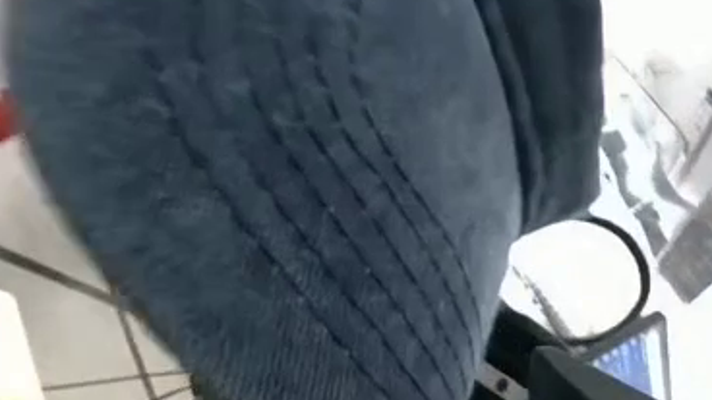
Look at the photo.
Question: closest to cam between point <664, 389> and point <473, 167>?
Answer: point <473, 167>

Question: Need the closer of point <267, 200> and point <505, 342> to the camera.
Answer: point <267, 200>

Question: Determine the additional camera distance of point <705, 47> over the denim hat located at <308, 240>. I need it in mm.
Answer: approximately 2980 millimeters

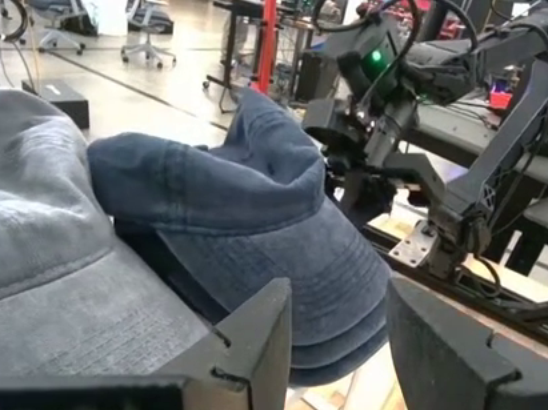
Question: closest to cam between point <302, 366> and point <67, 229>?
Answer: point <67, 229>

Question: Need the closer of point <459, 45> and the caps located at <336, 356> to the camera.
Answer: the caps located at <336, 356>

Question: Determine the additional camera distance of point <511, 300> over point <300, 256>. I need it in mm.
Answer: approximately 376 millimeters

